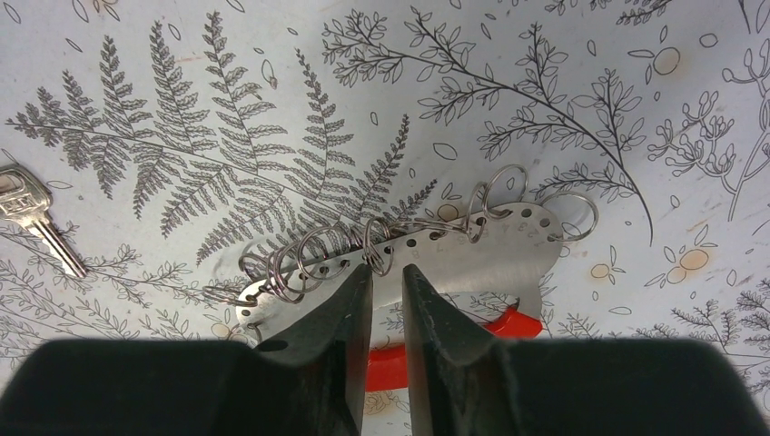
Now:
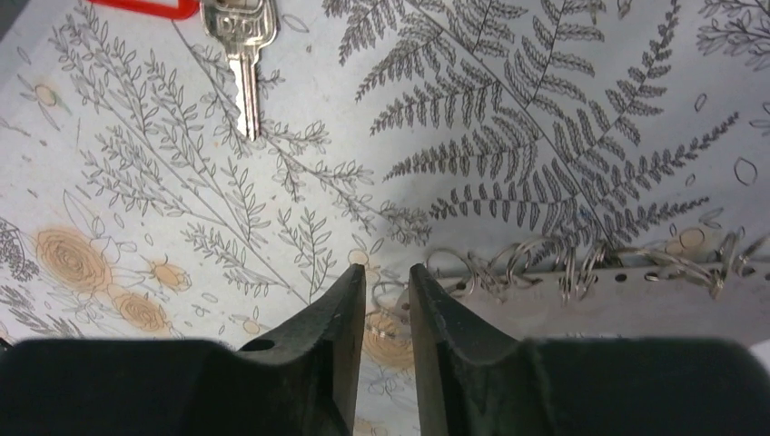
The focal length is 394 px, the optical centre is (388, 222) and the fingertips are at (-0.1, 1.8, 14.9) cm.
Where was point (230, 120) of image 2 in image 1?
[59, 269]
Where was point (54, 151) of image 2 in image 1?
out of view
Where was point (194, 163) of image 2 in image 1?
[54, 311]
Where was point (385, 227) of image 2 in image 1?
[223, 299]
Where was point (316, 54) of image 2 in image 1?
[88, 199]
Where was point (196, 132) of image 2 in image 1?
[40, 288]
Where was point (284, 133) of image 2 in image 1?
[104, 263]
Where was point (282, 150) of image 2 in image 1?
[111, 275]
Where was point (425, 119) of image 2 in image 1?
[194, 211]
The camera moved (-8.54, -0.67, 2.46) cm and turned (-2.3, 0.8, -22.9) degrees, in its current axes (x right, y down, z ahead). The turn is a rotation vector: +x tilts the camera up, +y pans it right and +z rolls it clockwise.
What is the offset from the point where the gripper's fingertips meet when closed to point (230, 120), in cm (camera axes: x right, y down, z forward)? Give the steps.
In image 1: (59, 269)
Lens distortion: small
With the camera's turn undone = (59, 269) rotated by (2.3, -0.8, 22.9) degrees = (60, 119)
Shift in x = 60 - 230 = -170 px
Pixels from centre = 60 - 388 = -328 px
Depth = (focal length · move right - pixels from centre · move ahead) / shift = (394 · (-8.54) - (-328) · 2.46) / (-170) = (-3364.76 - (-806.88)) / (-170) = -2557.88 / (-170) = 15.0 cm
Right of the camera = (x - centre x) · depth / focal length = (230 - 388) · 15.0 / 394 = -6.0 cm
Down from the camera = (y - centre y) · depth / focal length = (120 - 222) · 15.0 / 394 = -3.9 cm
Offset = (right, down, depth) - fingertips = (-6.0, -3.9, 15.0) - (-0.1, 1.8, 14.9) = (-5.9, -5.7, 0.1) cm
Between the fingers? no
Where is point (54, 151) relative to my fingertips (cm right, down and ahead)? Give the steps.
In image 1: out of view, so can't triangulate
Estimated depth ≈ 16.8 cm
Right of the camera ≈ -14.5 cm
Down from the camera ≈ -3.1 cm
Offset = (right, down, depth) - fingertips = (-14.5, -3.1, 16.8) - (-0.1, 1.8, 14.9) = (-14.4, -4.9, 1.9) cm
Between the fingers? no
